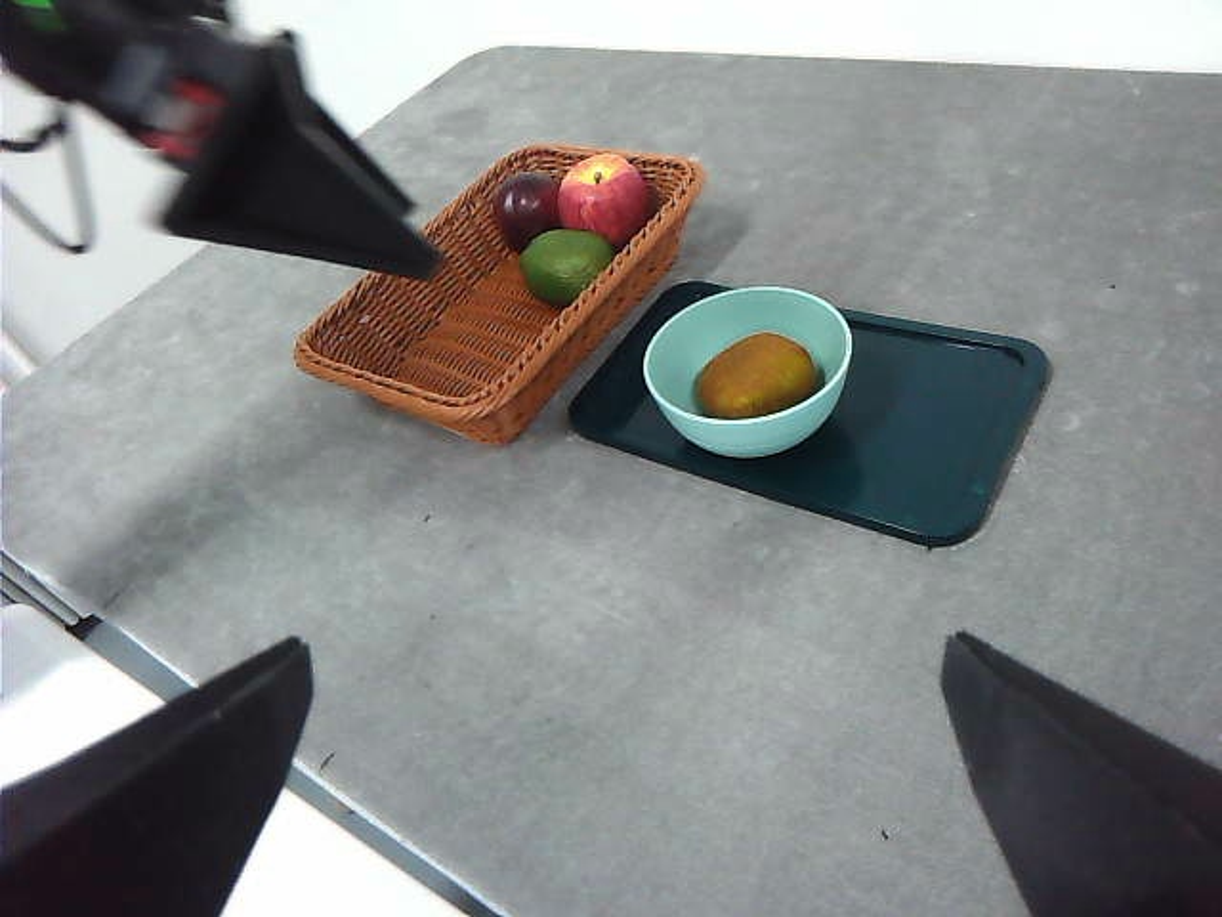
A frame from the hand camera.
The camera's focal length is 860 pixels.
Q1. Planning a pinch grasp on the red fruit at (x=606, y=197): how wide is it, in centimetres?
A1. about 6.8 cm

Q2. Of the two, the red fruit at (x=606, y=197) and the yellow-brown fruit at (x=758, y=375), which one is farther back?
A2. the red fruit

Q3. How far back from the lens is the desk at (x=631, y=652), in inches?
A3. about 17.5 in

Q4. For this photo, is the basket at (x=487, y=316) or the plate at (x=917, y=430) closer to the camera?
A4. the plate

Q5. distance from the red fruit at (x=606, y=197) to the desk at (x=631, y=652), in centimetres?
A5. about 33.9 cm

